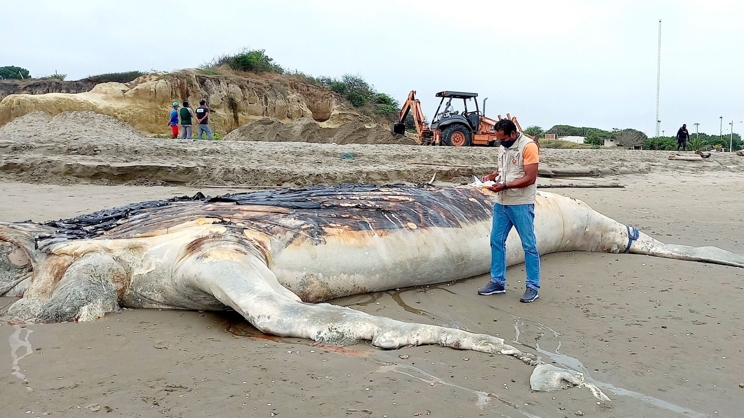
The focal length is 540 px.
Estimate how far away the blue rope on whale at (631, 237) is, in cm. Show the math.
Edges: (629, 225), (626, 252)
Real size ~ 29.2 cm
Apparent size = sqrt((629 - 626)**2 + (252 - 225)**2) = 27 px
Depth = focal length * real size / apparent size = 540 * 29.2 / 27 = 584.0 cm
